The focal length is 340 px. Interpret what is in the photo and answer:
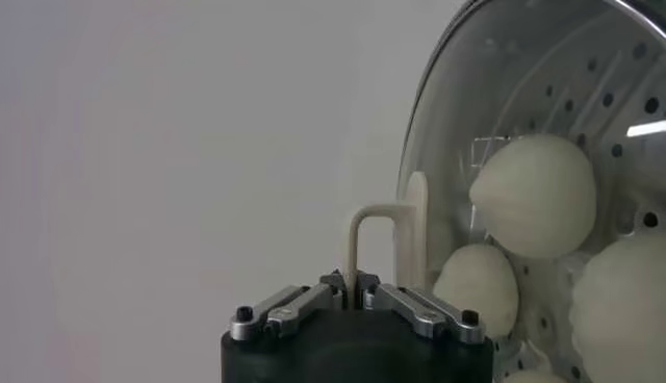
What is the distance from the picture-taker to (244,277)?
1.570 ft

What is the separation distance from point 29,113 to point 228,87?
0.870ft

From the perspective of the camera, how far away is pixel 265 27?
1.555 feet

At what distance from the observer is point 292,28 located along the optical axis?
1.566 ft

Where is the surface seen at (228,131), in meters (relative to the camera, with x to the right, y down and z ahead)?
(-0.145, -0.091, 0.476)

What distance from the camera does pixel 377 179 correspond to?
0.49 metres

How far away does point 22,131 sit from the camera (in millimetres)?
455

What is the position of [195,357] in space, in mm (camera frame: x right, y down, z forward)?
(-193, 224, 476)

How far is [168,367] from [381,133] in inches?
17.44

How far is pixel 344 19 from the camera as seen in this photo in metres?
0.48

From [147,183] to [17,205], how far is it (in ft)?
0.56

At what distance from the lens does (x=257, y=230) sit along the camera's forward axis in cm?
47.9

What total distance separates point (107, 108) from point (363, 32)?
14.53 inches

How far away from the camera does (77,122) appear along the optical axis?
0.46 m

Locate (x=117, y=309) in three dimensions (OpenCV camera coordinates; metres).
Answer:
(-0.297, 0.154, 0.468)

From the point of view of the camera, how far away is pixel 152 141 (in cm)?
46.9

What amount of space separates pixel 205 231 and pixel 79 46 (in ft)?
0.99

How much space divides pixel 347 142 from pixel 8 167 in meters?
0.45
